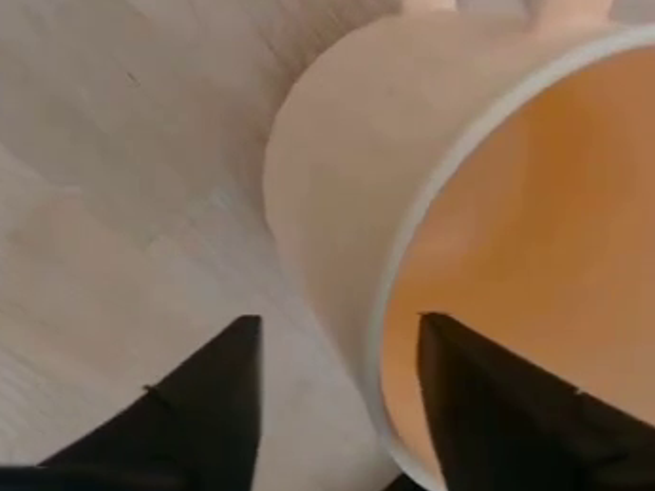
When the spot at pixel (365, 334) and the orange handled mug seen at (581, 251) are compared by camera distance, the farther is the orange handled mug seen at (581, 251).
